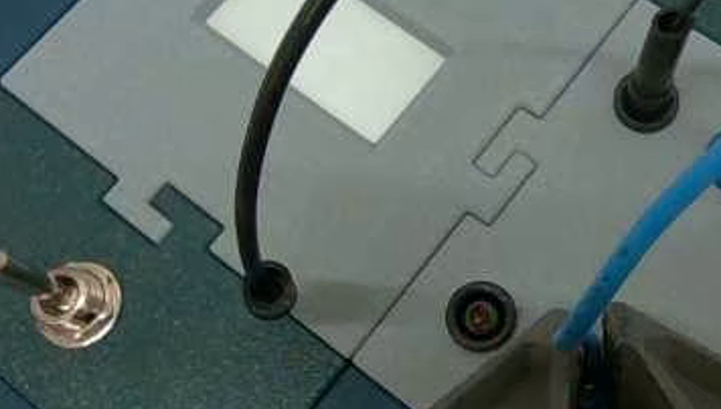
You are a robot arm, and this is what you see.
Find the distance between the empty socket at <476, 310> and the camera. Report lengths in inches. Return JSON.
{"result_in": 6.6}

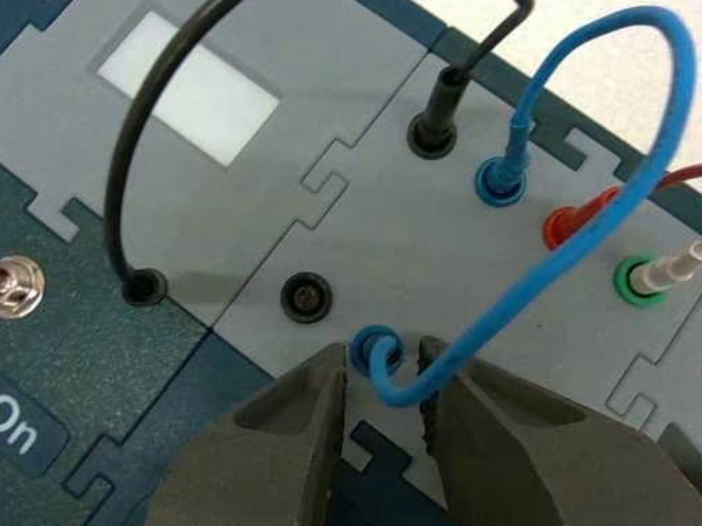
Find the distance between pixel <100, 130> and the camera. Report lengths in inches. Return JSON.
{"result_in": 6.4}

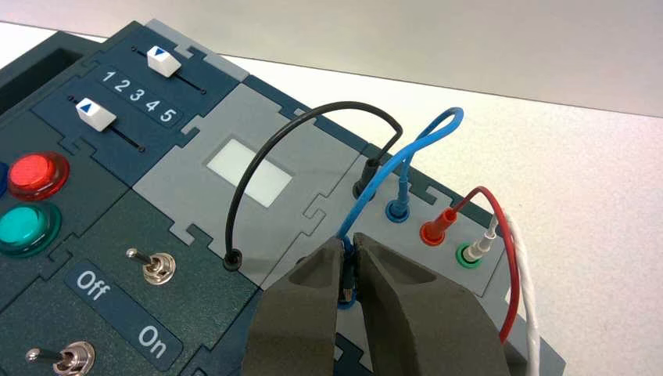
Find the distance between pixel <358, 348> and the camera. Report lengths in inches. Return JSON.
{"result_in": 6.4}

